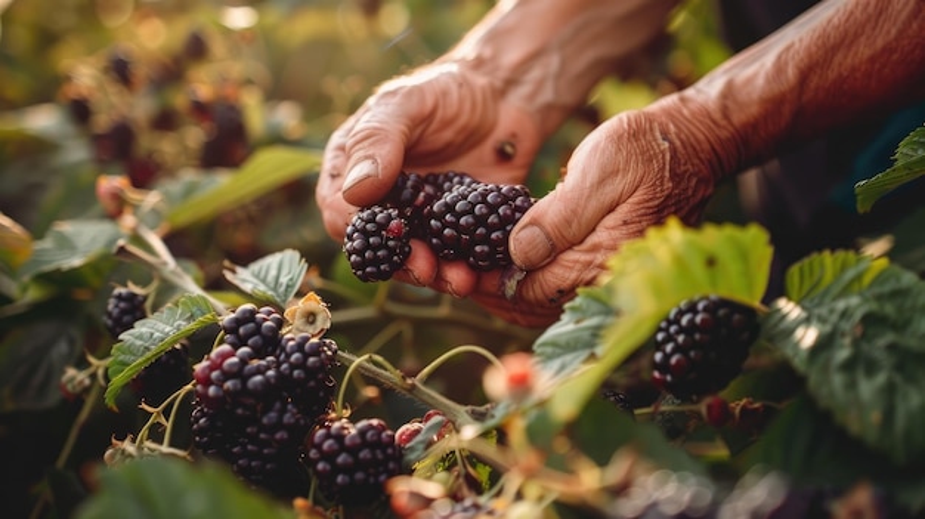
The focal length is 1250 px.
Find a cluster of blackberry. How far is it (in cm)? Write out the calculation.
Position in the image: (262, 398)
Endpoints: (256, 485), (268, 306)
Span in the image = √((268 − 256)² + (485 − 306)²) = 179 px
Real span ≈ 5.1 cm
Depth = focal length × real span / span in the image = 1250 × 5.1 / 179 = 35.6 cm
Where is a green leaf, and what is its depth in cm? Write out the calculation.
Position in the image: (667, 287)
Endpoints: (545, 408), (755, 225)
Span in the image = √((755 − 545)² + (408 − 225)²) = 279 px
Real span ≈ 7.1 cm
Depth = focal length × real span / span in the image = 1250 × 7.1 / 279 = 31.8 cm
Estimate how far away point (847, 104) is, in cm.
45.6
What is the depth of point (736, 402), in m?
0.367
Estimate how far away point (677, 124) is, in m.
0.450
